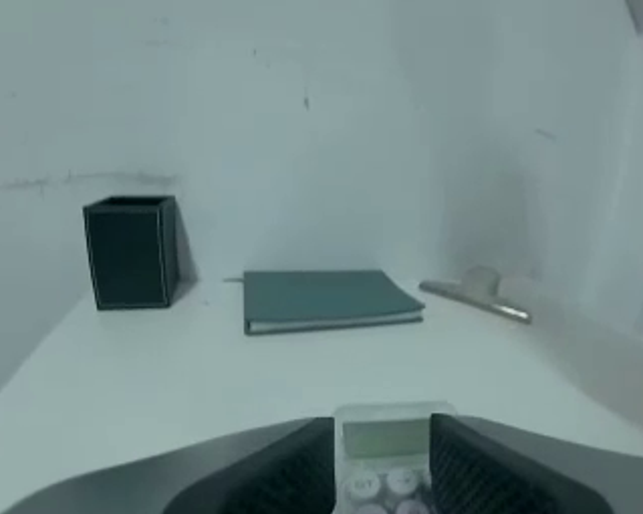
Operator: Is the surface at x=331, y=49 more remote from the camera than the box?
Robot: Yes
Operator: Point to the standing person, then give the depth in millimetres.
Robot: Not visible
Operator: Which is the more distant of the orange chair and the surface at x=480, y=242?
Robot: Not in this picture
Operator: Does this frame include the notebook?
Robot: Yes
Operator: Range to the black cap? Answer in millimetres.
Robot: Black cap not found
